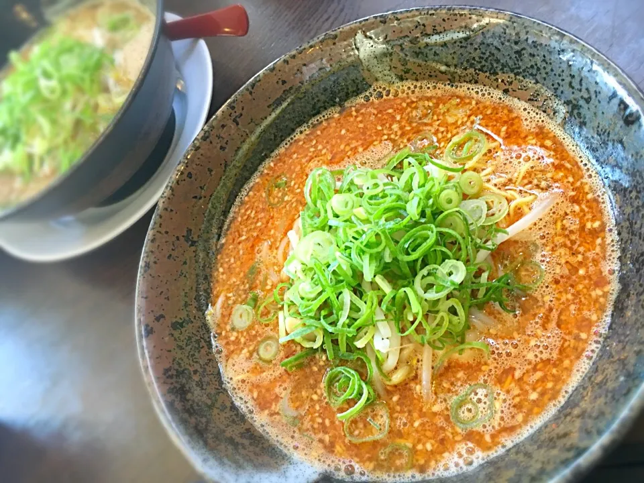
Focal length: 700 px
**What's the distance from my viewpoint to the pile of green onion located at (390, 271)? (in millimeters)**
289 mm

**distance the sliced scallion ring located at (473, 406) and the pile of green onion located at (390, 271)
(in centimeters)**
6.3 cm

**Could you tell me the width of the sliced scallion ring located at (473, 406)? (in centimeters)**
1.5 cm

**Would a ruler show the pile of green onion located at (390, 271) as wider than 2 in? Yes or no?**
Yes

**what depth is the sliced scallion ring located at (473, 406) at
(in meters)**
0.276 m

